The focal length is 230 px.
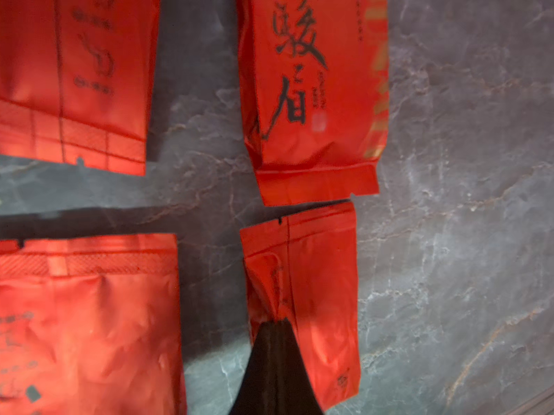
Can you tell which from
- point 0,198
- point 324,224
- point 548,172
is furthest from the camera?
point 548,172

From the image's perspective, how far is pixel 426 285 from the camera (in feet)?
0.47

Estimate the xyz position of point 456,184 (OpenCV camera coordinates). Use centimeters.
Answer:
(10.2, -1.2, 13.3)

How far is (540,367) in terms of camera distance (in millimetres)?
243

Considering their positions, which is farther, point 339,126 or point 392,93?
point 392,93

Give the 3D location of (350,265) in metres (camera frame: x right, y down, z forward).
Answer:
(0.034, 0.025, 0.109)

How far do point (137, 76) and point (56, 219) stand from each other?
48mm

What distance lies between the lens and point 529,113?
0.464 ft

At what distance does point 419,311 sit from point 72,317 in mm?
172

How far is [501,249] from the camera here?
0.541 feet

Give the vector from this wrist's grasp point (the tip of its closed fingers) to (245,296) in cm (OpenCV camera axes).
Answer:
(-1.3, -1.4, 0.4)

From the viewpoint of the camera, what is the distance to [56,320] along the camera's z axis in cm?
6.6

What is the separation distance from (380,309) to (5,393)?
15.2 cm

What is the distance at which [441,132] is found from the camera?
11.9cm

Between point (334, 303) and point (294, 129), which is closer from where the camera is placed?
point (294, 129)

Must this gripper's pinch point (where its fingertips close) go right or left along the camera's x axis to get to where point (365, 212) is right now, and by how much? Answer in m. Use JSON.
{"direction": "right", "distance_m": 0.043}

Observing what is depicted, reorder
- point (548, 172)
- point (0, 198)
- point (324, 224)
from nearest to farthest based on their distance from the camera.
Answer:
point (0, 198), point (324, 224), point (548, 172)

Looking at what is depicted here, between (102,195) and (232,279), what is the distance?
0.176ft

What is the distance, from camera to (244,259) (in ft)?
0.29

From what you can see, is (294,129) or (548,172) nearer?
(294,129)

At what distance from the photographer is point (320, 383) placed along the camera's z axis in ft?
0.35

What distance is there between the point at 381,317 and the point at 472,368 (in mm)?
127

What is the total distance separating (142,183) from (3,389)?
6.5cm

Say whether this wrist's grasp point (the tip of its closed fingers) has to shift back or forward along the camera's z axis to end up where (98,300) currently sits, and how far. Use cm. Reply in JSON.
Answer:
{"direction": "back", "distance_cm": 2.7}

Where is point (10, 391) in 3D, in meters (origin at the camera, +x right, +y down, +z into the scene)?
(-0.075, 0.049, 0.065)

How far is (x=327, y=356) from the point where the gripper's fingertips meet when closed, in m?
0.03

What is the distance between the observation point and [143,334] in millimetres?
75
